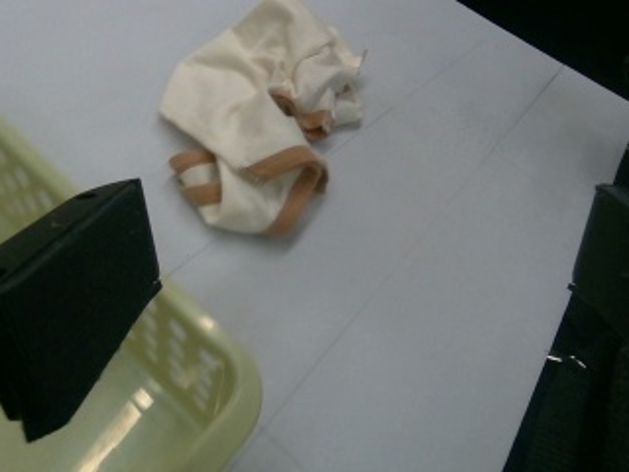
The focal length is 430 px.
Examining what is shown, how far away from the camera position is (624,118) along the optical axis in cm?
47.4

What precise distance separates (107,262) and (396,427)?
0.185m

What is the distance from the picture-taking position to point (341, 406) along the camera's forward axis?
216 mm

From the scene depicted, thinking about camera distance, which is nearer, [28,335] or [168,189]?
[28,335]

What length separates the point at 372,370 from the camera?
230 millimetres

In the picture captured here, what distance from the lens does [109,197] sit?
78 millimetres

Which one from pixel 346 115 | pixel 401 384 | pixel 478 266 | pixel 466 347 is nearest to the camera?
pixel 401 384

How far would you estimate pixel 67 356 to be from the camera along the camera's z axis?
0.221 feet

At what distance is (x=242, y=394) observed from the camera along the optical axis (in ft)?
0.425

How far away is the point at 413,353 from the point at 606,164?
0.320m

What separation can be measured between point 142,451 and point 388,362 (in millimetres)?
127

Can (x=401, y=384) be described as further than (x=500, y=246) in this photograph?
No

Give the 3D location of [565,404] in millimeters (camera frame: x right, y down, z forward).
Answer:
(152, 102, 249)

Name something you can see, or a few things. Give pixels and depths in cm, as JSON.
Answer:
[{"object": "cloth", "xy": [258, 118], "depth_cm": 26.2}]

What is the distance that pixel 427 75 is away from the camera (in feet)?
1.391

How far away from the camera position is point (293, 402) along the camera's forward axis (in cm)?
21.2

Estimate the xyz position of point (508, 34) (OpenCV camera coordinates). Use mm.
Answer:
(247, -257, 530)

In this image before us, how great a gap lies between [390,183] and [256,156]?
116 millimetres
